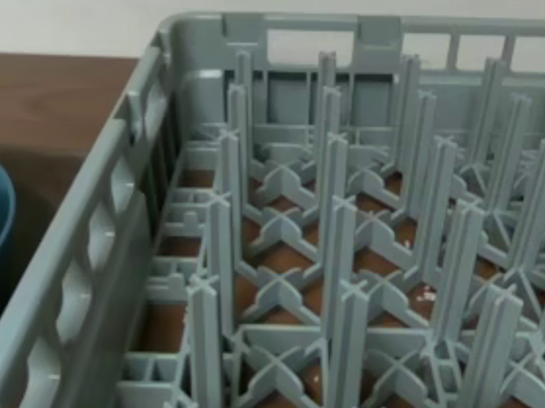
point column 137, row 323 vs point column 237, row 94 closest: point column 137, row 323
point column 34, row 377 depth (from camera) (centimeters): 21.3
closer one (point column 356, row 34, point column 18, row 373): point column 18, row 373
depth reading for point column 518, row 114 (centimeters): 37.0
